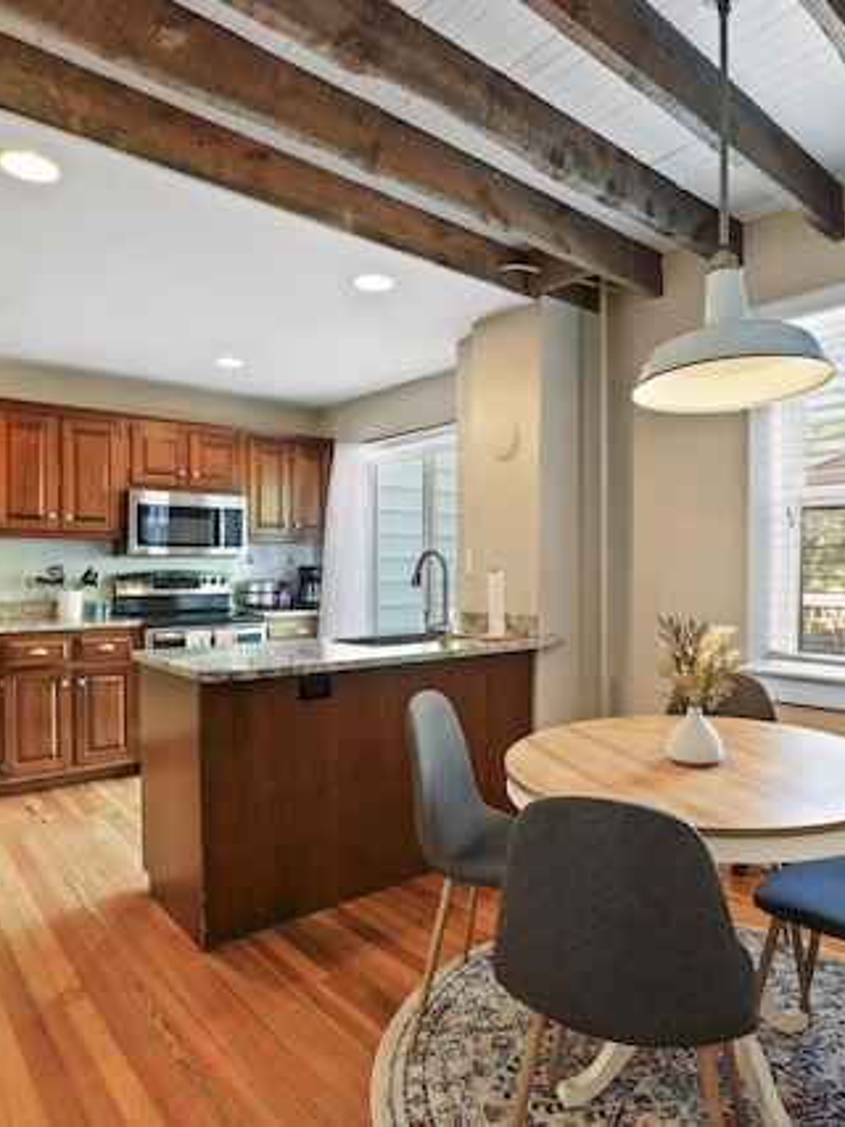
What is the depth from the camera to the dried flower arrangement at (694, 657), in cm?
183.4
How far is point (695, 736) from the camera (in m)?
1.79
